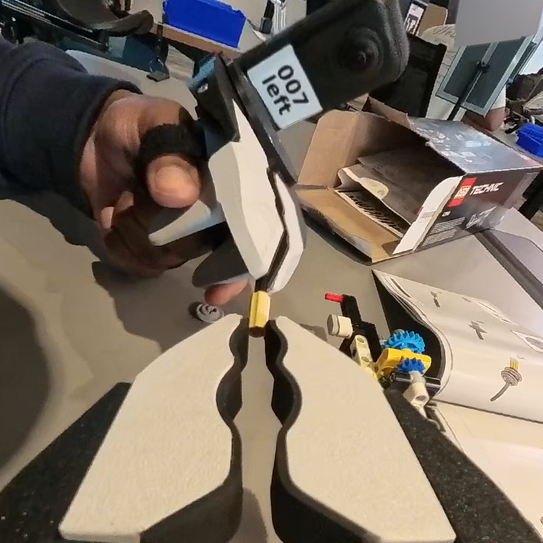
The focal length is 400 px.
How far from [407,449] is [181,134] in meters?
0.165

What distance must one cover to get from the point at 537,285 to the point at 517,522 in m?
0.521

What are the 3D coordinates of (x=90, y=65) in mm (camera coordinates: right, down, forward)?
(-249, -270, 604)

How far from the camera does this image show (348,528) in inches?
2.32

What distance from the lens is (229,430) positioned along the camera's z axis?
0.253ft

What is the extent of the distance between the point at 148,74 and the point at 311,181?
351 millimetres

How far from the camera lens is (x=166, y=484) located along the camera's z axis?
0.065 m

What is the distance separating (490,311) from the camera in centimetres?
37.4

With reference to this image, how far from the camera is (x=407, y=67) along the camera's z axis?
2.203m

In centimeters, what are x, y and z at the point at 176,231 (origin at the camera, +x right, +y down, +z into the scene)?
(-4.1, -1.5, 17.7)

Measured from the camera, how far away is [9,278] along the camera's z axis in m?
0.238

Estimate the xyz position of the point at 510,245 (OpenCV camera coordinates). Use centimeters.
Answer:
(33.4, -2.8, 59.2)

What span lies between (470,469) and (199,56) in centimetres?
185.3

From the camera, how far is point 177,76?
136.71 inches

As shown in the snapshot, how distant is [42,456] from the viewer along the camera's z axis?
6.9cm

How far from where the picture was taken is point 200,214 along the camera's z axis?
0.173m
